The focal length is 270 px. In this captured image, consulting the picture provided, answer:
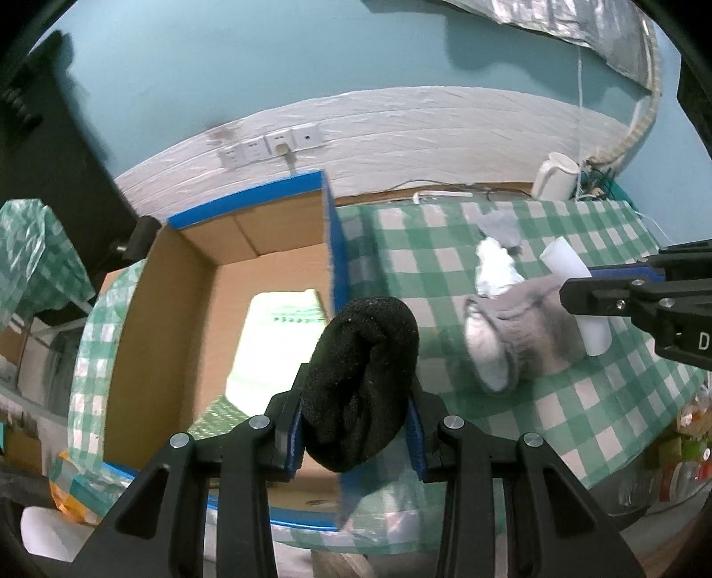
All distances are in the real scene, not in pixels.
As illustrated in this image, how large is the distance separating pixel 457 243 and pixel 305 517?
33.8 centimetres

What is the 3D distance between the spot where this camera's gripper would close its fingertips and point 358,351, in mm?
50

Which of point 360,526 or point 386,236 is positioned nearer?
point 360,526

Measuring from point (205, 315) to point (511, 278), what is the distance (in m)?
0.382

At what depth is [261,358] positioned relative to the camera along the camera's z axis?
0.290 metres

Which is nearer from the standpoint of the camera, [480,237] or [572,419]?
[572,419]

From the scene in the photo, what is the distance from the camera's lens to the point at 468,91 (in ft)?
1.931

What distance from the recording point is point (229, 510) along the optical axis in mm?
42

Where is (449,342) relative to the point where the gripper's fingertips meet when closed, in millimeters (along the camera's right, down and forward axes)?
(99, 10, 137)

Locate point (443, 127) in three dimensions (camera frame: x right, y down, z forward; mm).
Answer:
(284, -545, 707)

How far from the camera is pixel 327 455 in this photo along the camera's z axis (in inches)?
3.34

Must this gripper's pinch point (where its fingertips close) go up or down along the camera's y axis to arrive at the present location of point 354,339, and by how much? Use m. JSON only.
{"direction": "up", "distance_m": 0.023}

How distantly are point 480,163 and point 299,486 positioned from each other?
1.035m

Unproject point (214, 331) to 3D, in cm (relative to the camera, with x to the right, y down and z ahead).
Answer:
(-18.1, 4.2, 32.0)

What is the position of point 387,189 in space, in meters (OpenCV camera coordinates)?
(0.120, -0.399, 0.923)

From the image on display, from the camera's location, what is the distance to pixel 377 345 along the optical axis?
84 mm

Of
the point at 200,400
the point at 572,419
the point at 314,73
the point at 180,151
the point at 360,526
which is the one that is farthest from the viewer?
the point at 180,151

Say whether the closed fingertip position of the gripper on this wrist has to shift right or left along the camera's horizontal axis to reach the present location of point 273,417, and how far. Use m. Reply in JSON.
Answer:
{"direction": "left", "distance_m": 0.026}

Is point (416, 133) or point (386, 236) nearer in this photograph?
point (386, 236)

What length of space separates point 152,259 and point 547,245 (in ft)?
1.764

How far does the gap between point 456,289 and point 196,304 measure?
0.347 metres

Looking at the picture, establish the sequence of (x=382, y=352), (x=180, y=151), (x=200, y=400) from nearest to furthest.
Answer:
1. (x=382, y=352)
2. (x=200, y=400)
3. (x=180, y=151)

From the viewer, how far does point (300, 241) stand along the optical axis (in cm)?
35.5

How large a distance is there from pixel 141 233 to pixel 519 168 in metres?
1.460

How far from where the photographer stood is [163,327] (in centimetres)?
27.1

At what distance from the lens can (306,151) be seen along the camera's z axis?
0.775m

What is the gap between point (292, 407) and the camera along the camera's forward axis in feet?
0.278
